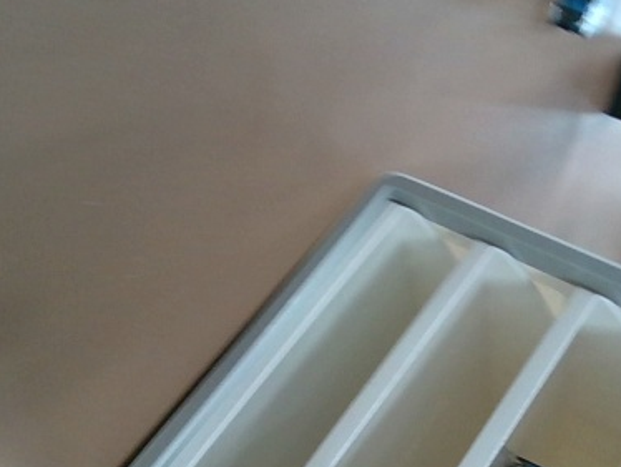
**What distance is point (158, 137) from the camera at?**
Roughly 28.1 centimetres from the viewpoint.

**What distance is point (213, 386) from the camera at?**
Roughly 35.9 centimetres from the viewpoint.

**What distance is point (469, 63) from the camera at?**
Roughly 45.5 centimetres from the viewpoint.

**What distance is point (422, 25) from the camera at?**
Roughly 39.3 centimetres from the viewpoint.

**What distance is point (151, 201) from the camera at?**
Roughly 29.2 centimetres from the viewpoint.

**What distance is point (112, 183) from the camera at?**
Roughly 27.2 centimetres from the viewpoint.

